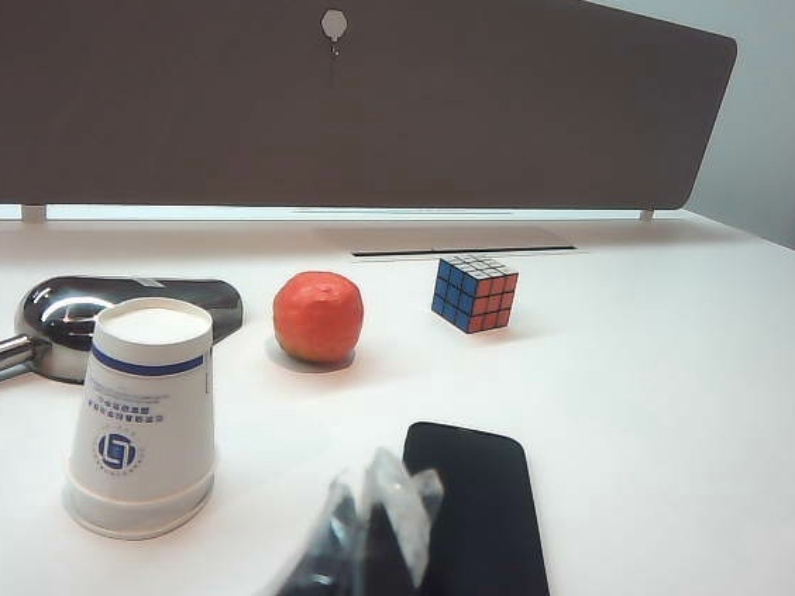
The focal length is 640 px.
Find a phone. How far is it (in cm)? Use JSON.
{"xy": [485, 538], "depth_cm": 34.7}
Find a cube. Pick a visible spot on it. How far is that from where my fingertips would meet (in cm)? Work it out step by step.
Where the fingertips would meet: pixel (358, 516), depth ≈ 9.5 cm
Cube: pixel (472, 286), depth ≈ 60.1 cm
Ahead = object depth − fingertip depth = 60.1 − 9.5 = 50.6 cm
Right of the fingertips ≈ 5.8 cm
Down from the fingertips ≈ -1.2 cm
Distance = √(ahead² + right² + down²) = √(50.6² + 5.8² + (-1.2)²) = 50.9 cm
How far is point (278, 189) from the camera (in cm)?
81.4
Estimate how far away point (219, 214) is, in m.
0.816
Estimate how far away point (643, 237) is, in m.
1.079
